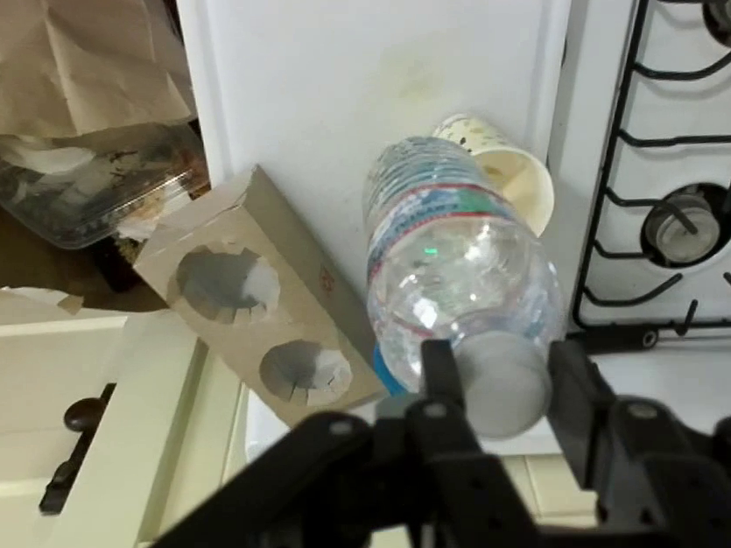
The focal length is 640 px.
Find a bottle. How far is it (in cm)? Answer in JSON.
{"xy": [464, 285], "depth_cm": 19.5}
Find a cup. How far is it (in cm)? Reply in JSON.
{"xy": [518, 173], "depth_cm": 46.1}
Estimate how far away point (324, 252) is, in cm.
58.2
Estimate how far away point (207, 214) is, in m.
0.50
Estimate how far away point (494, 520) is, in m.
0.09
